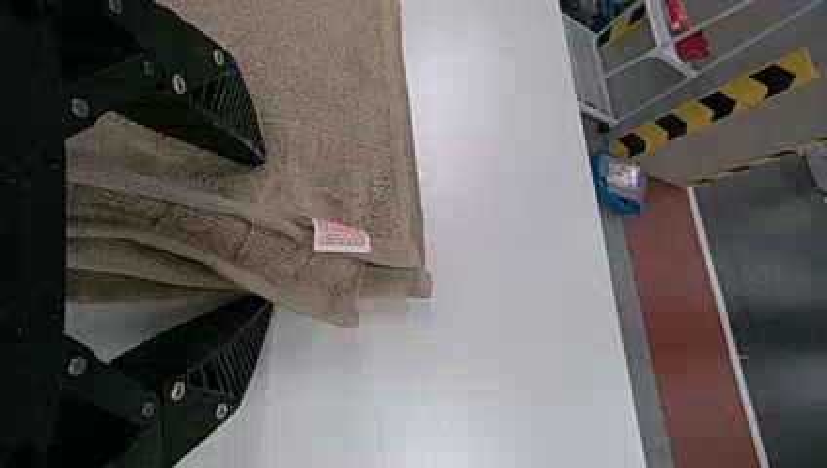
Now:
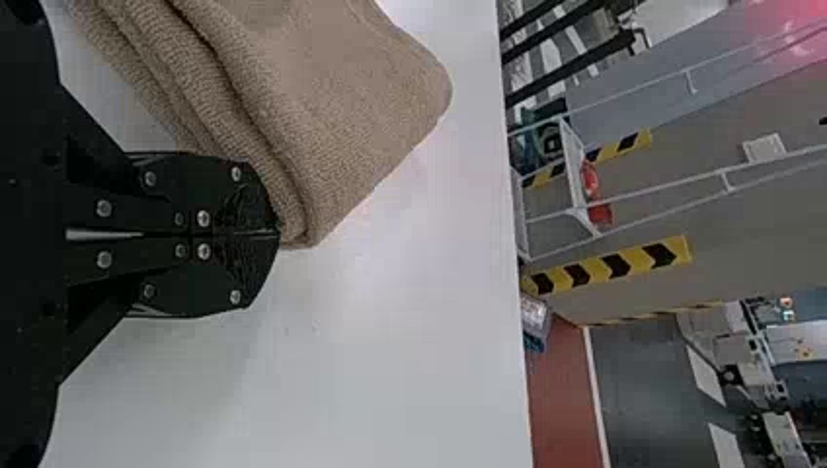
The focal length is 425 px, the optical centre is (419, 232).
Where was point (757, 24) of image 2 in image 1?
out of view
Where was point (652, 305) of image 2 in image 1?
[770, 146]
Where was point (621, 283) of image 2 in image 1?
[727, 124]
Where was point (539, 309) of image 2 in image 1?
[631, 170]
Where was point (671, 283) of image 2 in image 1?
[793, 111]
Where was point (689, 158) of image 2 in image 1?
out of view
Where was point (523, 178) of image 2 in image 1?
[597, 35]
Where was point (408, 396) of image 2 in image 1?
[461, 128]
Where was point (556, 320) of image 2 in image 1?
[653, 182]
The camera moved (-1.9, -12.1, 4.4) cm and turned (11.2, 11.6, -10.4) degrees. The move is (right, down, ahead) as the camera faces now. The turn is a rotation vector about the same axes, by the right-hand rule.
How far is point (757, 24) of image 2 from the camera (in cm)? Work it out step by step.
In image 1: out of view, so can't triangulate
Depth: about 196.6 cm
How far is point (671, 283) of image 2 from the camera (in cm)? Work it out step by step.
In image 1: (793, 111)
Lens distortion: small
Without the rotation = (793, 111) rotated by (-11.2, -11.6, 10.4) degrees = (663, 258)
Shift in y = 258 - 283 = -25 px
Pixels from centre = 258 - 232 = 26 px
Depth = (focal length * move down - pixels from centre * move ahead) / shift = (425 * (-12.1) - 26 * 4.4) / (-25) = (-5142.5 - 114.4) / (-25) = -5256.9 / (-25) = 210.3 cm
